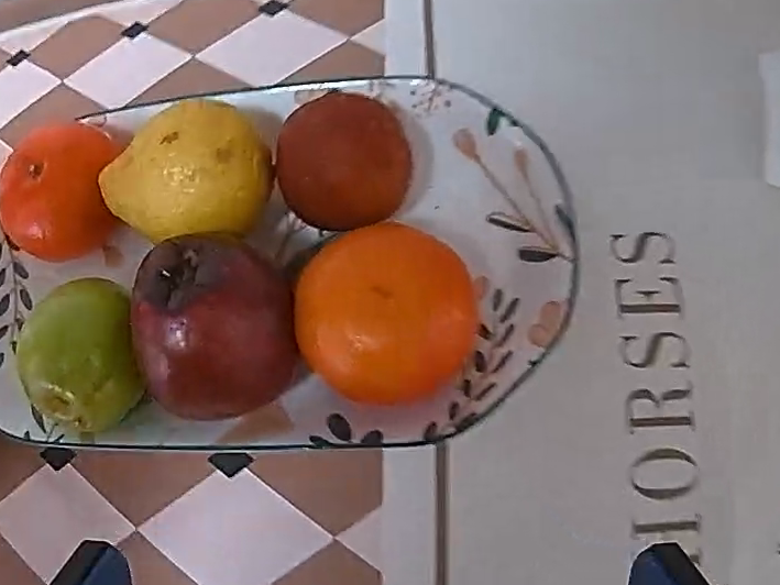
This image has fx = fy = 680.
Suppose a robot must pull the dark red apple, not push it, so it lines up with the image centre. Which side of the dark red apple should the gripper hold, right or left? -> right
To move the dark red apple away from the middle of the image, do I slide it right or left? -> left
